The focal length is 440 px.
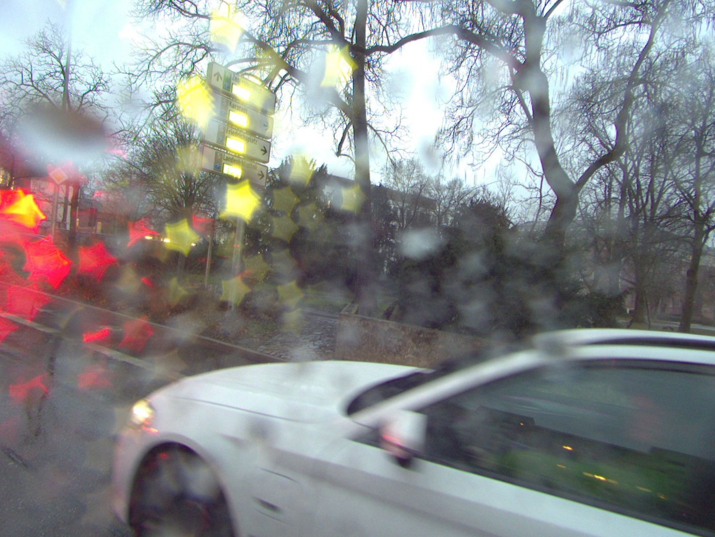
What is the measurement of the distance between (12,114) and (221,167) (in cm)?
1120

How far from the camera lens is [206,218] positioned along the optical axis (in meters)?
37.7

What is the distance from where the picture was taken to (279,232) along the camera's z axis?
31.0m

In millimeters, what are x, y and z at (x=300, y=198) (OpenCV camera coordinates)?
(-3974, -4643, 30366)

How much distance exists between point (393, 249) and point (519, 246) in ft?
105

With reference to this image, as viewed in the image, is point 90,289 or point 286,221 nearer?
point 90,289

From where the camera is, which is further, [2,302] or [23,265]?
[23,265]

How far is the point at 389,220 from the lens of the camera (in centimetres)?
4192

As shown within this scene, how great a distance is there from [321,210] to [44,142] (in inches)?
860

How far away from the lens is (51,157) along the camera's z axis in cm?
1365

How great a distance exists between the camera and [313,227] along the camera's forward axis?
35.1m

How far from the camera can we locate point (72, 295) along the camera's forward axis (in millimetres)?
12116

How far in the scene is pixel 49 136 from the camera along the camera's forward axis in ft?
44.5

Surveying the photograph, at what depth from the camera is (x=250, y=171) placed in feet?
33.6

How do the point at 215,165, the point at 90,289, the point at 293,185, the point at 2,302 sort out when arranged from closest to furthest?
the point at 2,302 < the point at 215,165 < the point at 90,289 < the point at 293,185

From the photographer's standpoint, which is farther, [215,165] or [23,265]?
[23,265]

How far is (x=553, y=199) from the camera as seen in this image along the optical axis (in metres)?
10.1

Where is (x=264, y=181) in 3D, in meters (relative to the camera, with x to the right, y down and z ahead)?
(-2.24, -2.00, 10.55)

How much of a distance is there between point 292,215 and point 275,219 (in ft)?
6.51

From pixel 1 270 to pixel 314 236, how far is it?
65.7 feet

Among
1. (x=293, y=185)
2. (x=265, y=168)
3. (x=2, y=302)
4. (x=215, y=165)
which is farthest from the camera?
(x=293, y=185)

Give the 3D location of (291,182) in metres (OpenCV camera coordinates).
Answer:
(-4.86, -6.01, 32.29)

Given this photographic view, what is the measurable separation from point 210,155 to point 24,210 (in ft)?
26.9
